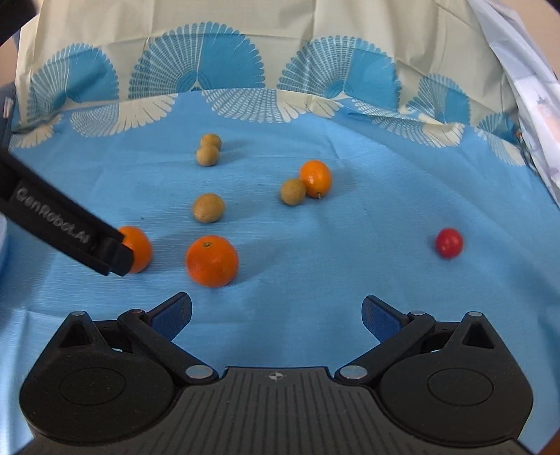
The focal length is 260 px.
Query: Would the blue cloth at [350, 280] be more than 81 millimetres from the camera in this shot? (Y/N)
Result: Y
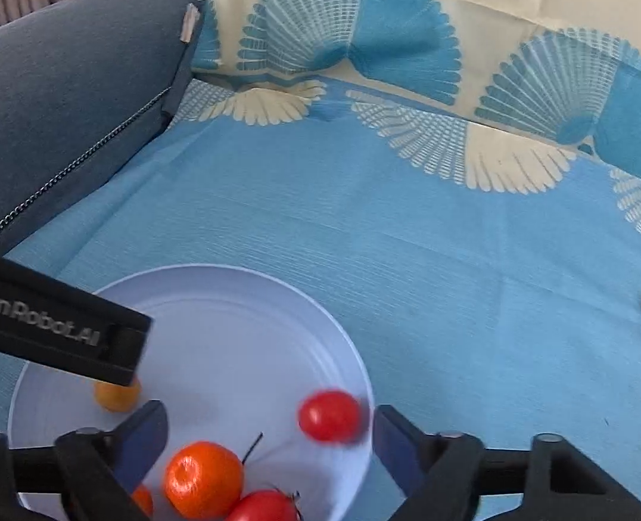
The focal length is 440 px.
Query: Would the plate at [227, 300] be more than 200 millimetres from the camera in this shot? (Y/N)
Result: Y
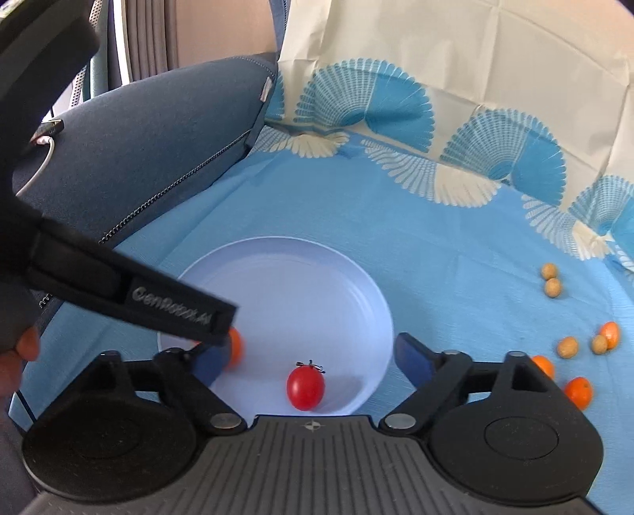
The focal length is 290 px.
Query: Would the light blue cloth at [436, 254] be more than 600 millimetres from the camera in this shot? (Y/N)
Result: N
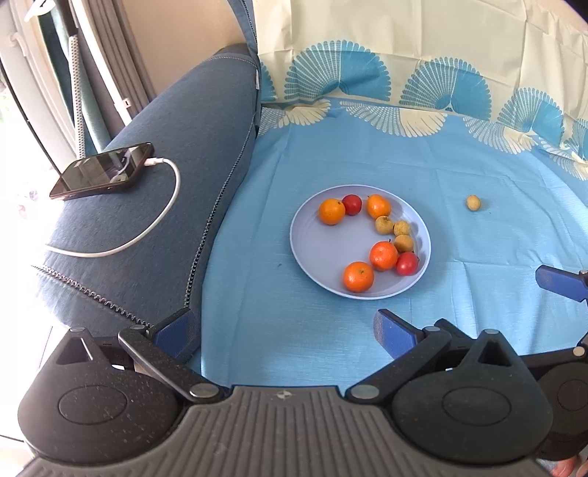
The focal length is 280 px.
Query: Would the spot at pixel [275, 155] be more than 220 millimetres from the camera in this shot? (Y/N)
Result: Y
